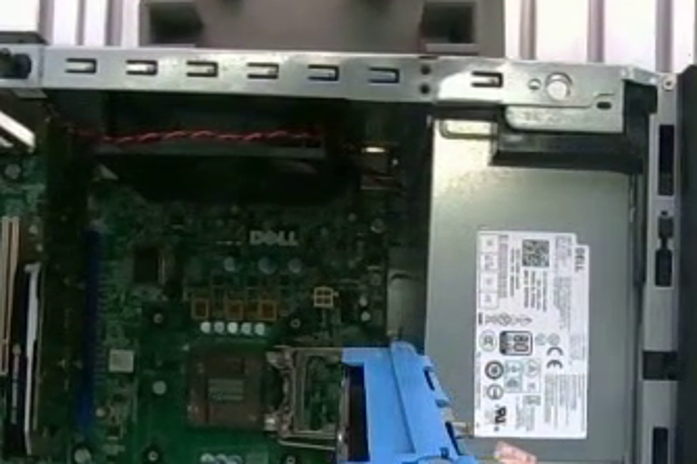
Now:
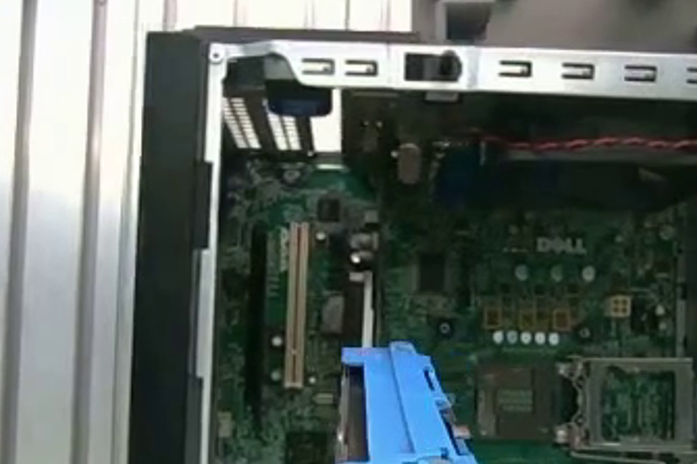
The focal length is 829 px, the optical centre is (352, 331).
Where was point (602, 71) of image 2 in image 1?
[164, 67]
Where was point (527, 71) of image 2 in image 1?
[92, 68]
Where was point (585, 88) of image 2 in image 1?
[150, 83]
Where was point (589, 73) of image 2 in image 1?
[153, 69]
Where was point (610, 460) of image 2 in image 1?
[317, 448]
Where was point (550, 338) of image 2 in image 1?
[256, 328]
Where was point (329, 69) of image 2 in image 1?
out of view
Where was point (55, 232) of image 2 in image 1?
out of view
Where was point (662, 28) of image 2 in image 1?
[385, 24]
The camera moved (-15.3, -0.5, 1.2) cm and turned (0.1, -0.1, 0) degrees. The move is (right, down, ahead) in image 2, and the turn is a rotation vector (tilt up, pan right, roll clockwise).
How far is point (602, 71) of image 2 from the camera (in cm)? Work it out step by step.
Match in image 1: (164, 67)
Lens distortion: small
With the camera's turn undone = (164, 67) rotated by (-0.1, 0.1, 0) degrees = (166, 69)
Disparity in x = 166 − 602 = -436 px
Pixels from centre = 166 − 352 = -186 px
Depth = (focal length × move right − pixels from centre × move ahead) ÷ disparity = (829 × (-15.3) − (-186) × 1.2) ÷ (-436) = (-12683.7 − (-223.2)) ÷ (-436) = -12460.5 ÷ (-436) = 28.6 cm
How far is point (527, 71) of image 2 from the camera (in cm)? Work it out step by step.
Match in image 1: (92, 68)
Lens distortion: small
With the camera's turn undone = (92, 68) rotated by (-0.1, 0.1, 0) degrees = (94, 70)
Disparity in x = 94 − 527 = -433 px
Pixels from centre = 94 − 352 = -258 px
Depth = (focal length × move right − pixels from centre × move ahead) ÷ disparity = (829 × (-15.3) − (-258) × 1.2) ÷ (-433) = (-12683.7 − (-309.6)) ÷ (-433) = -12374.1 ÷ (-433) = 28.6 cm
